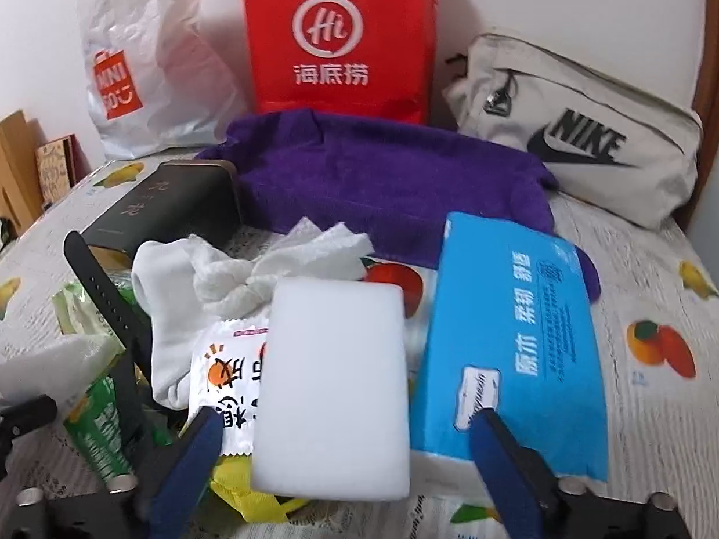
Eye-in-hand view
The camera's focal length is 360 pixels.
Prompt: I want a half-size crop that includes the blue tissue pack. Which half do I discard, left or right?
a: right
b: left
Response: b

Prompt: Towing the beige NIKE pouch and the white sponge block at x=331, y=424 away from the lens together, is the white sponge block at x=331, y=424 the trailing one?
a: yes
b: no
Response: a

Prompt: If the white sponge block at x=331, y=424 and the blue tissue pack were packed into a tray keeping their left-to-right order from the photo, which end would the blue tissue pack go in, right or left?
a: right
b: left
Response: a

Prompt: Turn this picture upside down. Is the beige NIKE pouch then on the left or right of the white sponge block at x=331, y=424?
a: left
b: right
Response: a

Prompt: If a loop walks image rows from top to bottom, which of the white sponge block at x=331, y=424 or the blue tissue pack does it hit last?
a: the white sponge block
b: the blue tissue pack
Response: a

